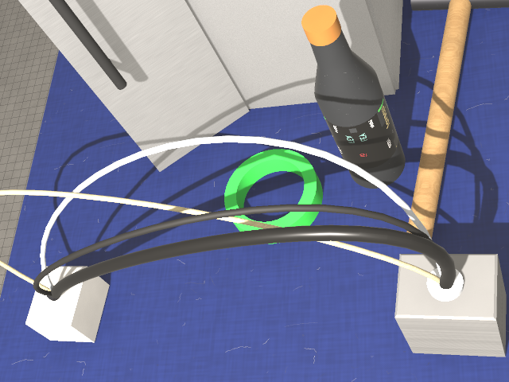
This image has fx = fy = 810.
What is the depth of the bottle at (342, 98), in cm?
74.5
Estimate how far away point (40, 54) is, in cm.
230.1
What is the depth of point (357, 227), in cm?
56.6
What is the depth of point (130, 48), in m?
0.810
